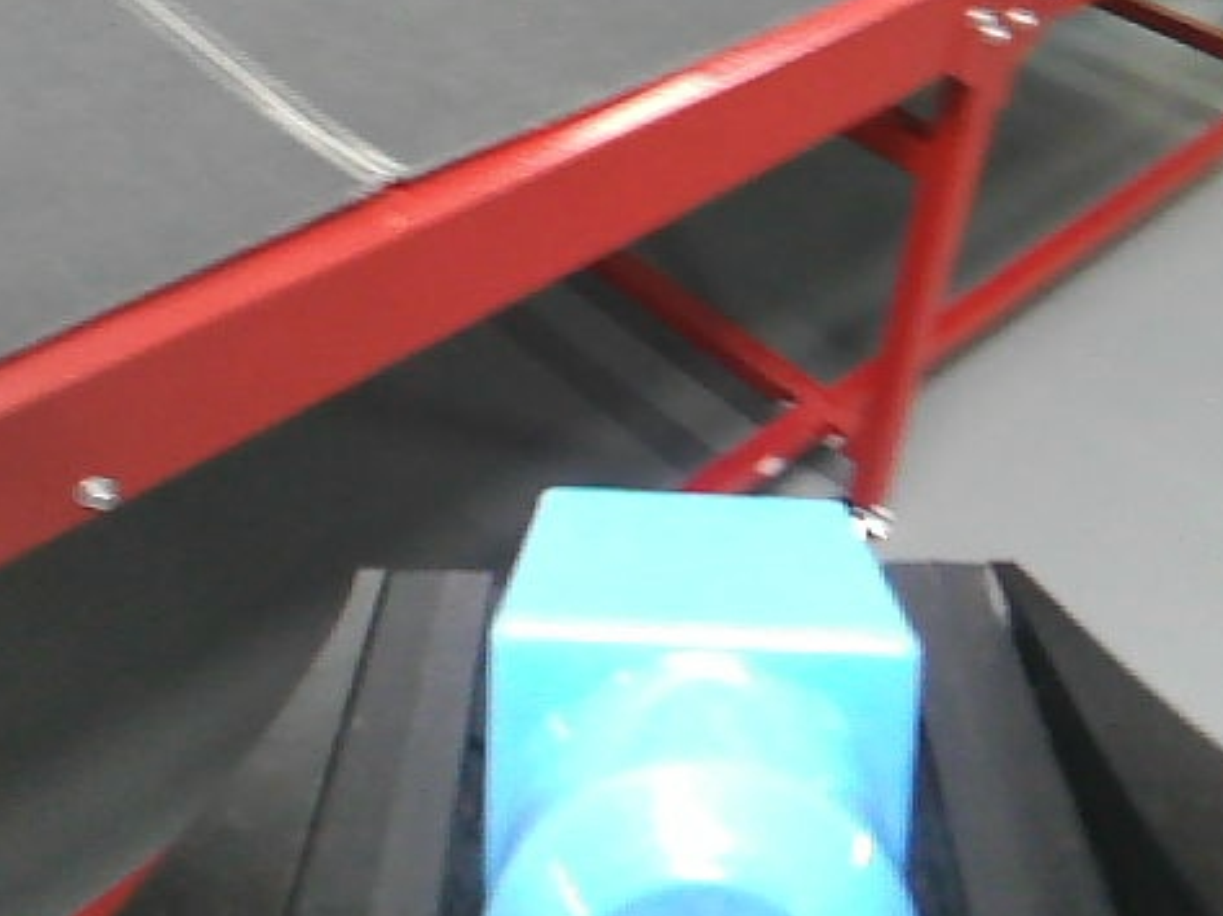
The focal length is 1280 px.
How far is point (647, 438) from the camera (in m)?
1.673
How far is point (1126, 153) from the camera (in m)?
2.300
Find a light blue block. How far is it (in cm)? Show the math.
Position in the image: (701, 666)
Edge pixels: (489, 733), (916, 733)
Apparent span = 916 - 489 = 427 px
True span: about 3.1 cm
Distance = focal length * true span / apparent span = 1280 * 3.1 / 427 = 9.3 cm
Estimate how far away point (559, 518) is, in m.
0.109
